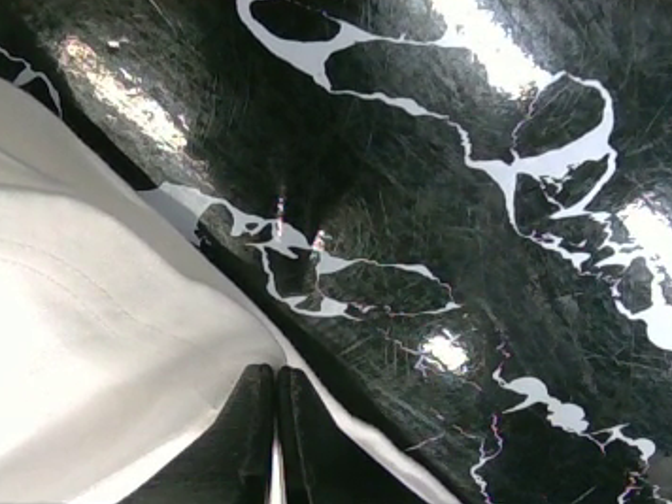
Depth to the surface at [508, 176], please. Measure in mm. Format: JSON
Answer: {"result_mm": 143}
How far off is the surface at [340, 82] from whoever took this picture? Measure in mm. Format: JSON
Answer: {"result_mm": 129}
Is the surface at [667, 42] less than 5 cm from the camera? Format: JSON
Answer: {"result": false}
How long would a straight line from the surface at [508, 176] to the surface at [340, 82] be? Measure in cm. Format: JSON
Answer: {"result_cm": 3.7}
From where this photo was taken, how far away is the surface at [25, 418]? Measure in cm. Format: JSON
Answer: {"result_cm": 16.0}
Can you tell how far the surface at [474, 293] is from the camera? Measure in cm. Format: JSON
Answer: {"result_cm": 16.0}
